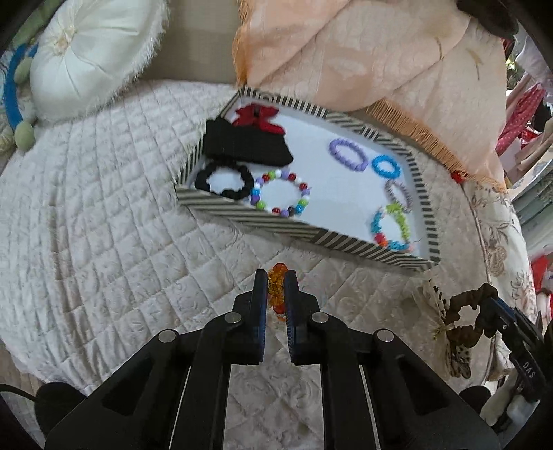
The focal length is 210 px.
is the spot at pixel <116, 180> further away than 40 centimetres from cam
No
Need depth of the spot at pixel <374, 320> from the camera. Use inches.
About 8 inches.
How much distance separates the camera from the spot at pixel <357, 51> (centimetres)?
Approximately 27 centimetres.
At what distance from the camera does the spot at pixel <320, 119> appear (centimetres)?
I'd estimate 32 centimetres.
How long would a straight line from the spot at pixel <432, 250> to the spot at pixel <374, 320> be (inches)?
Around 5 inches, point to point.
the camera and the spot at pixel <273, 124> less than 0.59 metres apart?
Yes
